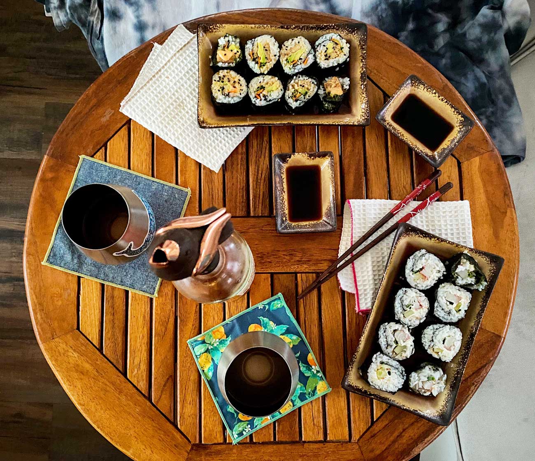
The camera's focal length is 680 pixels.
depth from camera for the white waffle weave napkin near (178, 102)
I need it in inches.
32.9 in.
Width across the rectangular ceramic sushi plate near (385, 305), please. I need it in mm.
118 mm.
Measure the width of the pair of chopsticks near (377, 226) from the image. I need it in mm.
20 mm.
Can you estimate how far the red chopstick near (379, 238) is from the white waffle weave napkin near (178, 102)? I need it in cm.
29.6 cm.
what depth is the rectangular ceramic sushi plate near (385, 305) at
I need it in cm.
78.5 cm.
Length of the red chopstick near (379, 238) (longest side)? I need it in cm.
22.6 cm.
